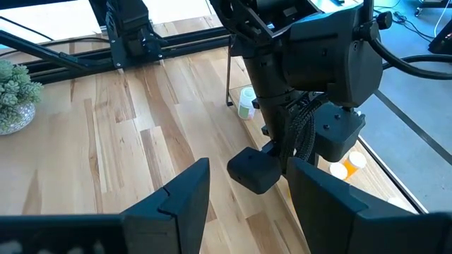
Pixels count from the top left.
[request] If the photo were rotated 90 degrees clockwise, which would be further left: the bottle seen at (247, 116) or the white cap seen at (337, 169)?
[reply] The white cap
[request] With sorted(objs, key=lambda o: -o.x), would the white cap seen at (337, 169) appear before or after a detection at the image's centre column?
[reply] Before
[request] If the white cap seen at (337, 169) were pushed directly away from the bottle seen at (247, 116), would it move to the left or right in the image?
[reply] Right
